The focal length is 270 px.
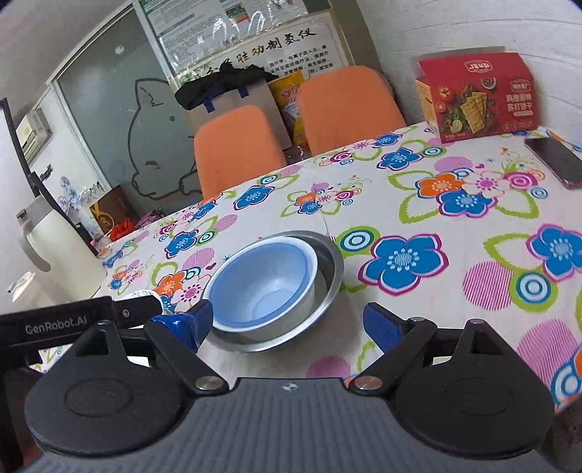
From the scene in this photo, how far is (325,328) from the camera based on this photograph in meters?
0.231

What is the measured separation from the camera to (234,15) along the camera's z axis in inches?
40.81

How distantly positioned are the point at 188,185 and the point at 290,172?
129.7 cm

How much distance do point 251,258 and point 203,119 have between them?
116.2 cm

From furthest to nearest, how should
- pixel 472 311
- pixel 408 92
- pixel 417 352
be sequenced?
pixel 408 92, pixel 472 311, pixel 417 352

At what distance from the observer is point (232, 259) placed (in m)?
0.286

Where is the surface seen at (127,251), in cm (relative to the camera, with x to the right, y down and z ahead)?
(-41.2, 3.5, 59.3)

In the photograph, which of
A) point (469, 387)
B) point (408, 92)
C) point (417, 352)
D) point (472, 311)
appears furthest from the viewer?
point (408, 92)

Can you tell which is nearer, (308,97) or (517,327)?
(517,327)

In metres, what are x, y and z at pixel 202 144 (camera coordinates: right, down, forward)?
(-0.359, -0.376, 1.008)

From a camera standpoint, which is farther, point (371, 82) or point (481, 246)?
point (371, 82)

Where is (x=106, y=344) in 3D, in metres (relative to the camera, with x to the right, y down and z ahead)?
(-0.062, 0.036, 0.070)

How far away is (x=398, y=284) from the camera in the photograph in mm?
236

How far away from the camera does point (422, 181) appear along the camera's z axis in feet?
1.154

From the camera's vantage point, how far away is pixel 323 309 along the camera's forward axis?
0.193 meters

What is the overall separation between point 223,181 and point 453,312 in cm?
98.0

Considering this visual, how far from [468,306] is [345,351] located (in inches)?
4.33

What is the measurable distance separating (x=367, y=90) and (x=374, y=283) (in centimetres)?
89.5

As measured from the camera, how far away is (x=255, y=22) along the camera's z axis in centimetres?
106.4

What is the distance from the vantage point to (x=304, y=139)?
1280 millimetres

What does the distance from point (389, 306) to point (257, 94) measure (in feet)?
3.949

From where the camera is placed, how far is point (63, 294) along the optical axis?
1.482 feet

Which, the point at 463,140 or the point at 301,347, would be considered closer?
the point at 301,347
